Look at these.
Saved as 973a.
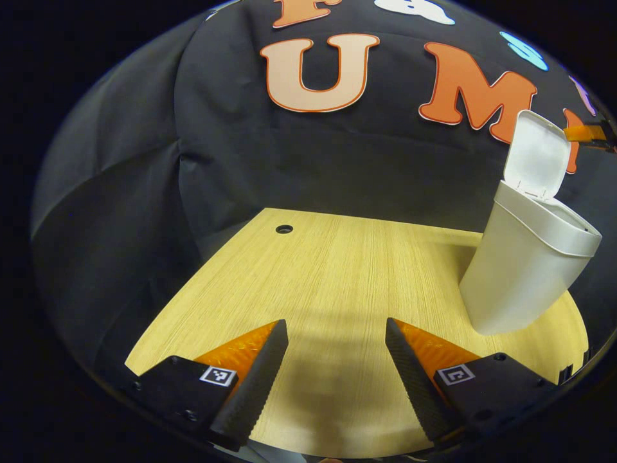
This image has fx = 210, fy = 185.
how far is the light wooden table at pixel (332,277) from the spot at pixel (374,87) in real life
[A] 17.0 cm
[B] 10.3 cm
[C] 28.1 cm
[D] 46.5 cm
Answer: D
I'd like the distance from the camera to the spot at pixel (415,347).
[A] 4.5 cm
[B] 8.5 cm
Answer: B
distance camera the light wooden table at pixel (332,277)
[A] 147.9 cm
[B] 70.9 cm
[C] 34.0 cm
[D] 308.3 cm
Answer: C
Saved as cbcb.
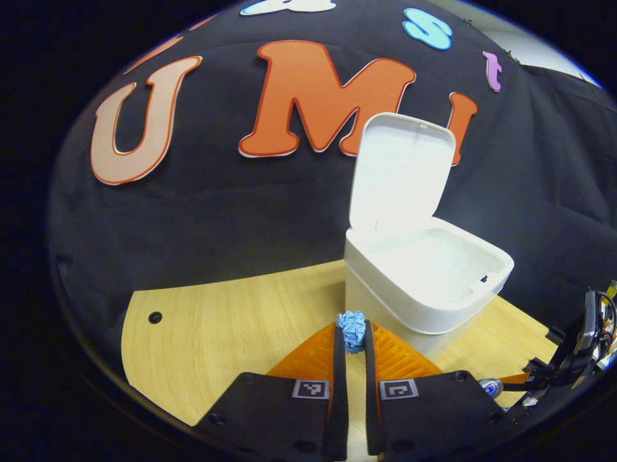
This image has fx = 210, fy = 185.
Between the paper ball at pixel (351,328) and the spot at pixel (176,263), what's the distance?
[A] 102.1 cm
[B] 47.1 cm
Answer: B
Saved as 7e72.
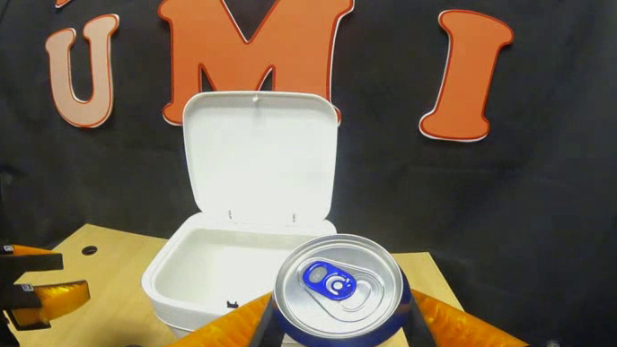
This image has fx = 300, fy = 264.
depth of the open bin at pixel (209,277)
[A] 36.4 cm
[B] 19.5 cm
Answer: A
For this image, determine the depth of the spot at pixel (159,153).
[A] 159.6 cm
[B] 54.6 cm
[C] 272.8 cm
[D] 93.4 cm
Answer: B
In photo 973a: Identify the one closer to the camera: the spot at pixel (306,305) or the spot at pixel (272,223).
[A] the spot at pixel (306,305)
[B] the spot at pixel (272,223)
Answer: A
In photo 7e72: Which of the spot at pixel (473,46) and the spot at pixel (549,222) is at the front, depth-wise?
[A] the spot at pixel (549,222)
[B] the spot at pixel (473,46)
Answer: B
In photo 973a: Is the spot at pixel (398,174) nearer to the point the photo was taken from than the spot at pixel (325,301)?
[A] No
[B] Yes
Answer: A
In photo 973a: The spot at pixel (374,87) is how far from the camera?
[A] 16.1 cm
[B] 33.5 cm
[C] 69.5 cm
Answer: B
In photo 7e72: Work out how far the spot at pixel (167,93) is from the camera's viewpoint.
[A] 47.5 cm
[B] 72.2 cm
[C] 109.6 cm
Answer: A
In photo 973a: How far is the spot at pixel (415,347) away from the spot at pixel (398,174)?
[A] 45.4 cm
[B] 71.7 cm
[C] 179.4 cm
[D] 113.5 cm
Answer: A
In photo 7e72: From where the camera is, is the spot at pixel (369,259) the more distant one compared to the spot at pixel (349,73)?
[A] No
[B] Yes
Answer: A
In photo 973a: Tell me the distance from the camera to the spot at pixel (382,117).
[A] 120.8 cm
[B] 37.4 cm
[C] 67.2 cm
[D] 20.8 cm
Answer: B
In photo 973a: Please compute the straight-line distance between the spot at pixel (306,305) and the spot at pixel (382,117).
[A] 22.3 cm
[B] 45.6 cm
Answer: B
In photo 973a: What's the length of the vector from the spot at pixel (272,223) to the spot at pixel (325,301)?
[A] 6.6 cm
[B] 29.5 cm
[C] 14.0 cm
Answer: B
